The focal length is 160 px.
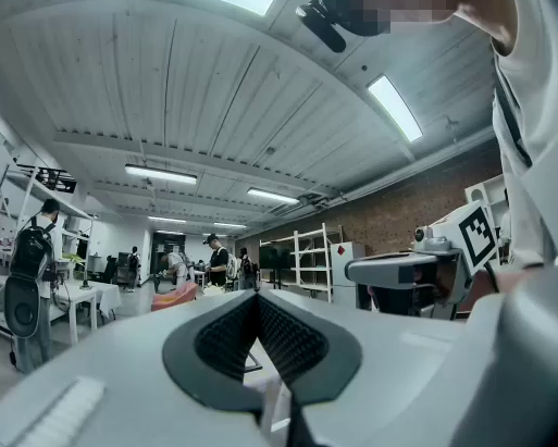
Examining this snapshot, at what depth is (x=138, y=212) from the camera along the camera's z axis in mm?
4397

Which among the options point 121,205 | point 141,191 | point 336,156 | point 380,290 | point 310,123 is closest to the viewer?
point 380,290

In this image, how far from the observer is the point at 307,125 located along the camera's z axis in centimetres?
202.9

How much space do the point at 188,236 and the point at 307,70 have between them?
5745 millimetres

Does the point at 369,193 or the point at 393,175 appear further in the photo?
the point at 369,193

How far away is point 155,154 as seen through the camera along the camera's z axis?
6.311 feet

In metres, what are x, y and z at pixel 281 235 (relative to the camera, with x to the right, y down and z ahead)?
(0.081, 0.431, 5.888)

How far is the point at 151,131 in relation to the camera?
5.575 feet

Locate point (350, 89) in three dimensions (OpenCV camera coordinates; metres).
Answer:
(0.763, -1.309, 1.295)

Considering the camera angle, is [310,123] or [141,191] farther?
[141,191]

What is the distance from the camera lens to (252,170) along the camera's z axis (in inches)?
113.38

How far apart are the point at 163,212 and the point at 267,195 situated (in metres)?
4.077

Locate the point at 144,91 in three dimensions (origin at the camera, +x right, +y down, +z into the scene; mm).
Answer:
(-1470, -1472, 1114)

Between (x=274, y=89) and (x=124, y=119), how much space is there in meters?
2.027

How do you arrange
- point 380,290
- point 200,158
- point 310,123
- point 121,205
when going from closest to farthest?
point 380,290 < point 310,123 < point 200,158 < point 121,205

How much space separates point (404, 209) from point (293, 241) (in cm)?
308.3

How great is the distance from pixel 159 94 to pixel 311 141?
2.176 m

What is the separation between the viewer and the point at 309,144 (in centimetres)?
240.9

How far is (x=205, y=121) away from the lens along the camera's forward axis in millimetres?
1763

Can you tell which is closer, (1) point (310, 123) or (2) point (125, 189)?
(1) point (310, 123)

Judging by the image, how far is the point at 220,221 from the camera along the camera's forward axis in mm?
5652

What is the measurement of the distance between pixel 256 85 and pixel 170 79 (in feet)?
3.058

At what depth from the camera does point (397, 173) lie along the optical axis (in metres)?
2.780
